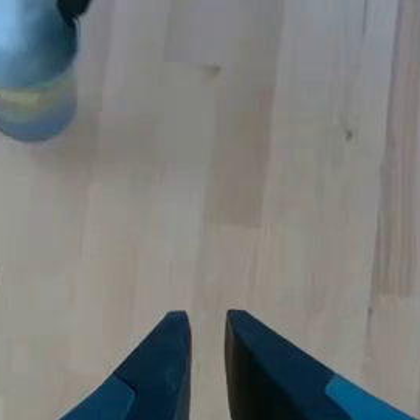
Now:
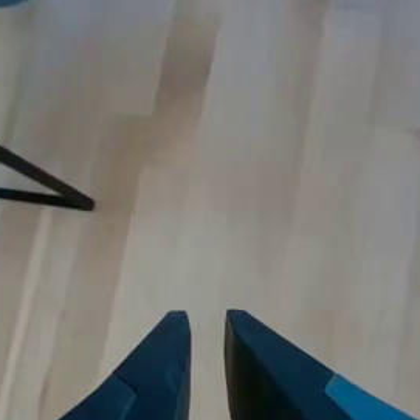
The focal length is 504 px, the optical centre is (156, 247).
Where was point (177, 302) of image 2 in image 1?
out of view
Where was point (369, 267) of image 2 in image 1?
[168, 201]
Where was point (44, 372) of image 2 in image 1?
out of view
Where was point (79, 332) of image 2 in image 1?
out of view
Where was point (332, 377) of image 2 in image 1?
on the gripper
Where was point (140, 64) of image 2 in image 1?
out of view
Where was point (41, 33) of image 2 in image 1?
out of view
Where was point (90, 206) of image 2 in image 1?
out of view
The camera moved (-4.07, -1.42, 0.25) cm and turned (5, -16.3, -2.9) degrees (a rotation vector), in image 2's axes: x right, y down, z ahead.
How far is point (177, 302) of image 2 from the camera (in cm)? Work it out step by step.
Match in image 1: out of view, so can't triangulate
Estimated depth ≈ 43.5 cm
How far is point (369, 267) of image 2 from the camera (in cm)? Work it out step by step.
Match in image 1: (168, 201)
Lens distortion: small
Corrected for the turn = (168, 201) rotated by (-5, 16.3, 2.9) degrees = (317, 249)
Parallax in x = 317 − 369 = -52 px
Pixels from centre = 317 − 156 = 161 px
Depth = (focal length × move right − pixels from centre × move ahead) / parallax = (504 × (-4.07) − 161 × 0.25) / (-52) = (-2051.28 − 40.25) / (-52) = -2091.53 / (-52) = 40.2 cm
